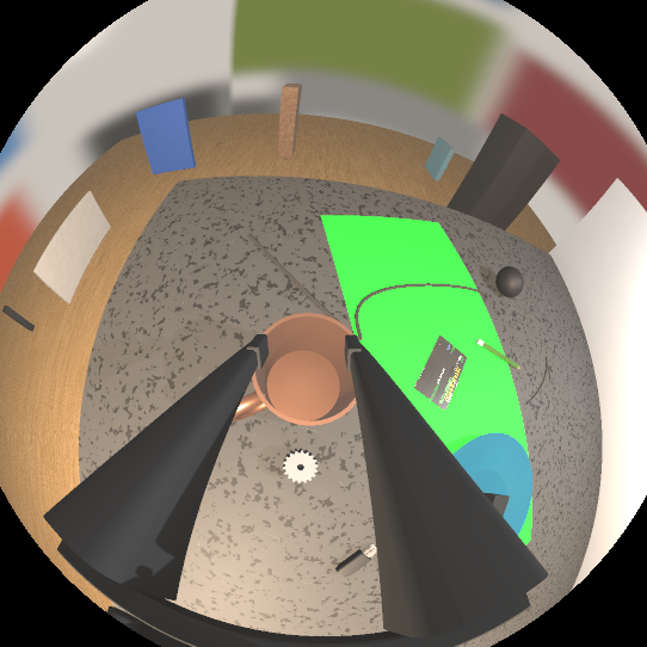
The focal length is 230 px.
more remote of the ball at pixel (510, 282) and the gear at pixel (296, 460)	the ball
range to the card at pixel (441, 373)	0.25 metres
distant one of point (542, 332), the mug at pixel (302, 373)	point (542, 332)
the plug at pixel (356, 560) depth	0.14 metres
camera depth of the pencil at pixel (498, 353)	0.27 metres
